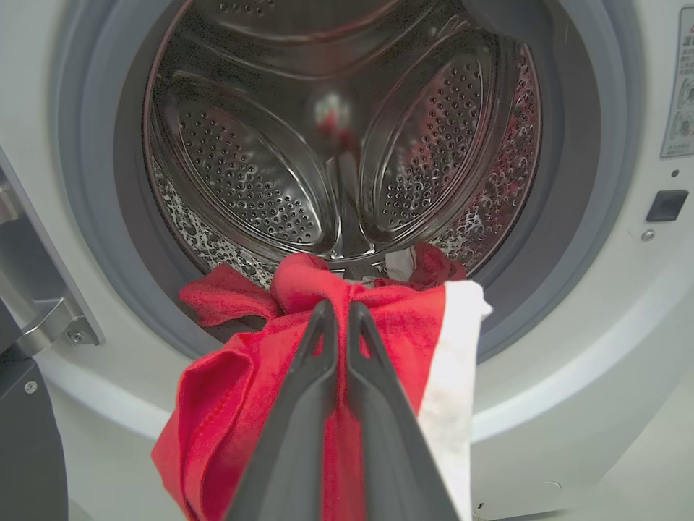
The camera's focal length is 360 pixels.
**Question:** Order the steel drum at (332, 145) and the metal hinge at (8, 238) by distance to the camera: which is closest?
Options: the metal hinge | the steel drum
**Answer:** the metal hinge

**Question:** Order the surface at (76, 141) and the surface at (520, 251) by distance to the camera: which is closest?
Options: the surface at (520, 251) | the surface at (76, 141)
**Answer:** the surface at (76, 141)

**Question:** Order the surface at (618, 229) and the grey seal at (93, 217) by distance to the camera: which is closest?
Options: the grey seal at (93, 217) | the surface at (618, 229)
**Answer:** the grey seal at (93, 217)

